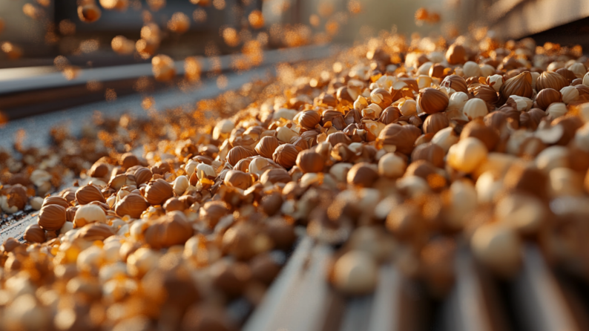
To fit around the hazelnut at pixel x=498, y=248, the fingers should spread 1.5 cm.
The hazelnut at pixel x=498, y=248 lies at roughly 13.8 cm from the camera.
